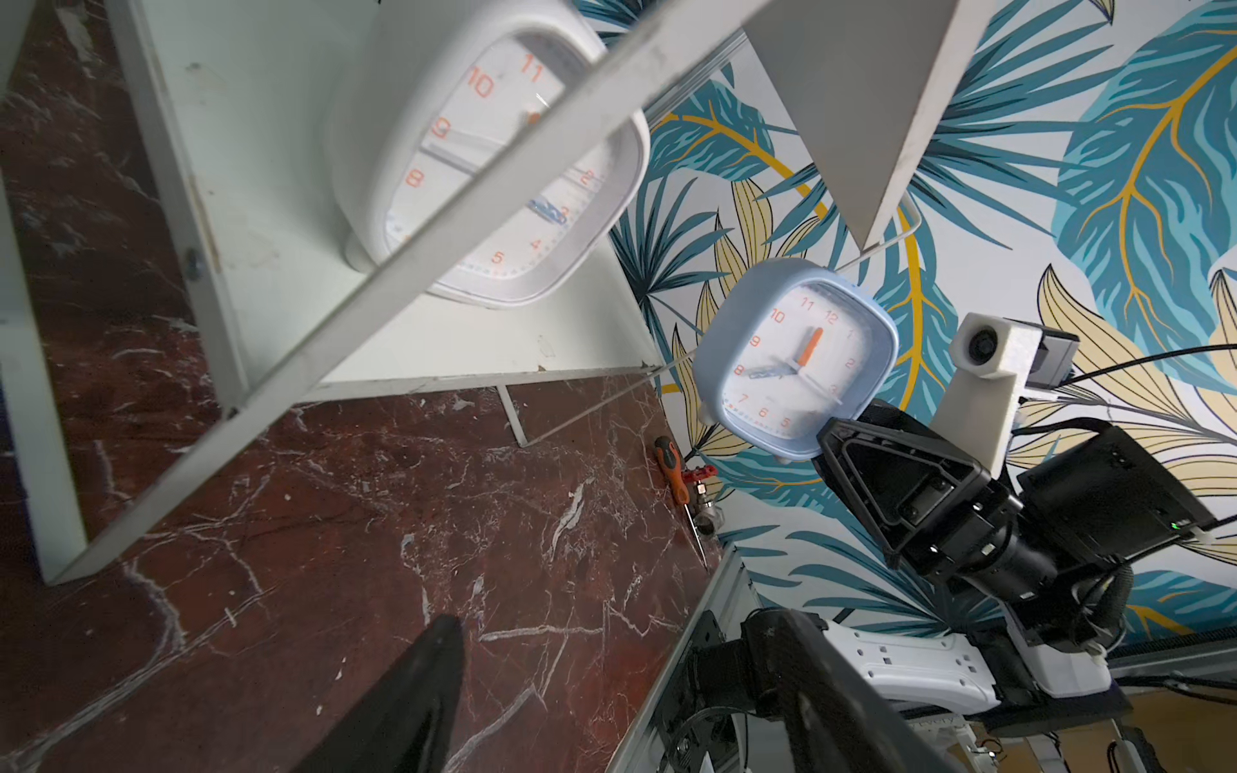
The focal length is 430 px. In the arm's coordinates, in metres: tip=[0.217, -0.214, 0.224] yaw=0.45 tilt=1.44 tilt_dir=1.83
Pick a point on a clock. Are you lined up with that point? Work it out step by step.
Clock: pixel (796, 352)
Spot straight below the gripper: (192, 767)
Offset right in the image ≈ 0.086 m
Offset up in the image ≈ 0.146 m
Image right, in the arm's axes = (cos(yaw), sin(yaw)) = (cos(0.45), sin(0.45)) = (0.900, 0.435)
Image up, in the arm's axes = (-sin(yaw), cos(yaw)) = (-0.435, 0.900)
Move = offset right · image right + offset up · image up = 0.086 · (0.900, 0.435) + 0.146 · (-0.435, 0.900) = (0.014, 0.169) m
Goal = tip + move = (0.217, -0.214) + (0.014, 0.169) = (0.231, -0.045) m
Length of the move = √(0.014² + 0.169²) = 0.170 m
Lined up (within 0.02 m)? 0.170 ≥ 0.02, so no
